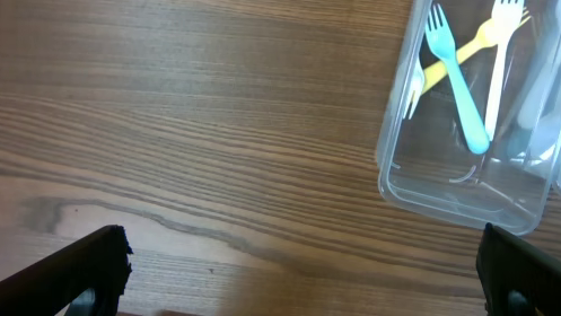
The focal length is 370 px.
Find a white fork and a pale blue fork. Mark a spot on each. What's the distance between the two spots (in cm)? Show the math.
White fork: at (509, 5), depth ≈ 38.1 cm
Pale blue fork: at (441, 41), depth ≈ 38.4 cm
Difference in the image plane ≈ 8.0 cm
Depth difference = 38.4 − 38.1 = 0.3 cm
Straight-line distance = √(difference in the image plane² + depth difference²) = √(8.0² + 0.3²) = 8.0 cm
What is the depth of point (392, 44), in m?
0.39
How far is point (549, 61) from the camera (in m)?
0.38
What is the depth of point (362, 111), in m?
0.39
